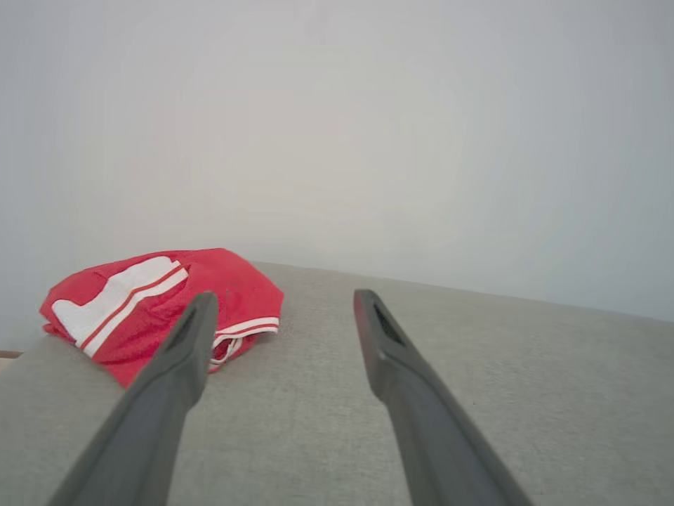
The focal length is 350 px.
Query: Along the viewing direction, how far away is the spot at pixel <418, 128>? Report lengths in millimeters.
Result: 546
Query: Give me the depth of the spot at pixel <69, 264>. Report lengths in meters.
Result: 0.595
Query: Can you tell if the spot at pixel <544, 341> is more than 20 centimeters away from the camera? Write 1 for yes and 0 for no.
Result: 1
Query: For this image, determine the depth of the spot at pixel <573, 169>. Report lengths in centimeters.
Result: 58.1
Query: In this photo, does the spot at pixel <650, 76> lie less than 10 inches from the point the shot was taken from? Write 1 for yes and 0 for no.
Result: 0
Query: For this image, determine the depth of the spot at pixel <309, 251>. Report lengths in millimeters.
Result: 627
